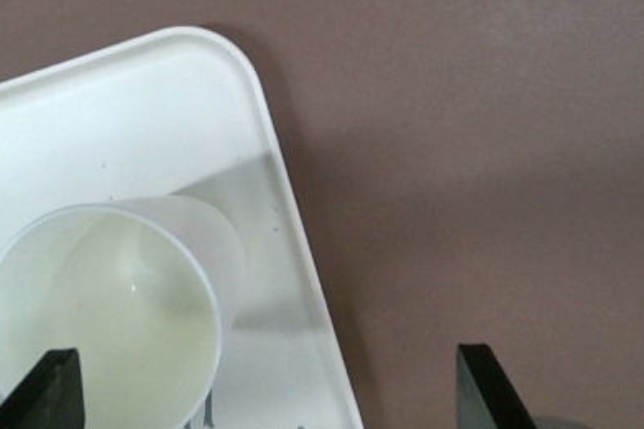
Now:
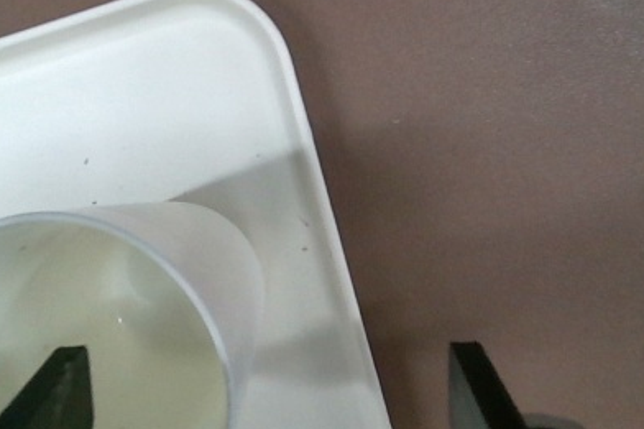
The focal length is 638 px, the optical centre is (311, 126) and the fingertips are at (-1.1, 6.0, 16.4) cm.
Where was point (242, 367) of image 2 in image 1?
[228, 321]
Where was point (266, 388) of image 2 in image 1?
[247, 337]
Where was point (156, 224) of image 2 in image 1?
[161, 212]
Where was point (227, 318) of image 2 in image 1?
[218, 283]
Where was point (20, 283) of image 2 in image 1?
[60, 261]
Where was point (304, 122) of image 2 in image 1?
[272, 132]
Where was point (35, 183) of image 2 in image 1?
[64, 183]
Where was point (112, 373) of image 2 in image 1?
[129, 328]
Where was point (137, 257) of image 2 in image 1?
[146, 237]
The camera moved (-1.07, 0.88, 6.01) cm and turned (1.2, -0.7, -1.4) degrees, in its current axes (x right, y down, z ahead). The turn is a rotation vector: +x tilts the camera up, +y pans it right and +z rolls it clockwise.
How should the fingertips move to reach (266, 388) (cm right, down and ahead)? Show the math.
Same point in image 1: (247, 337)
Lens distortion: small
With the camera's turn undone = (247, 337) rotated by (-1.2, 0.7, 1.4) degrees = (249, 350)
Parallax in y = 350 - 388 = -38 px
Pixels from centre = 350 - 126 = 224 px
Depth = (focal length · move down - pixels from centre · move ahead) / parallax = (638 · 0.88 - 224 · 6.01) / (-38) = (561.44 - 1346.24) / (-38) = -784.8 / (-38) = 20.7 cm
Right of the camera = (x - centre x) · depth / focal length = (266 - 311) · 20.7 / 638 = -1.5 cm
Down from the camera = (y - centre y) · depth / focal length = (388 - 126) · 20.7 / 638 = 8.5 cm
Offset = (right, down, depth) - fingertips = (-1.5, 8.5, 20.7) - (-1.1, 6.0, 16.4) = (-0.4, 2.5, 4.3) cm
Is that point where the fingertips would close? no
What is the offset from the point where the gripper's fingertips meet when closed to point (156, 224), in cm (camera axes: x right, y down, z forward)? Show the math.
Same point in image 1: (161, 212)
Lens distortion: small, but the parallax is too slight for a reliable depth
Depth ≈ 16.2 cm
Right of the camera = (x - centre x) · depth / focal length = (156 - 311) · 16.2 / 638 = -3.9 cm
Down from the camera = (y - centre y) · depth / focal length = (224 - 126) · 16.2 / 638 = 2.5 cm
Offset = (right, down, depth) - fingertips = (-3.9, 2.5, 16.2) - (-1.1, 6.0, 16.4) = (-2.8, -3.5, -0.2) cm
Is that point where the fingertips would close? no
